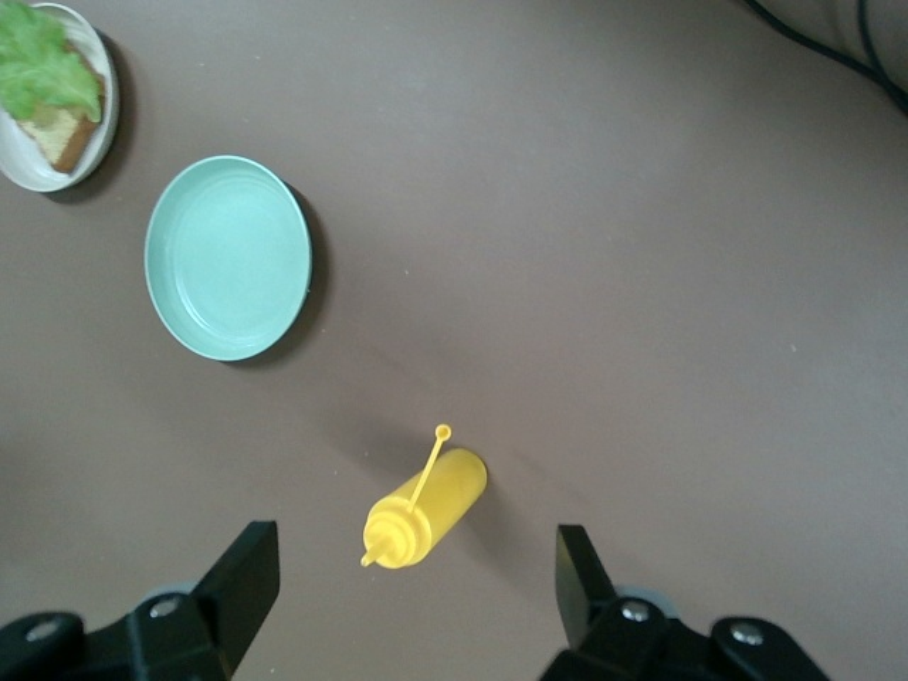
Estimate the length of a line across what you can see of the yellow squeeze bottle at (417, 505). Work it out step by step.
True size ≈ 4.9 cm
Edges: (397, 489), (449, 531)
Size in the image = √((449 − 397)² + (531 − 489)²) = 67 px
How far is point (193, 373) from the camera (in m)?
0.59
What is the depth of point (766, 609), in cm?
41.9
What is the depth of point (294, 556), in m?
0.56
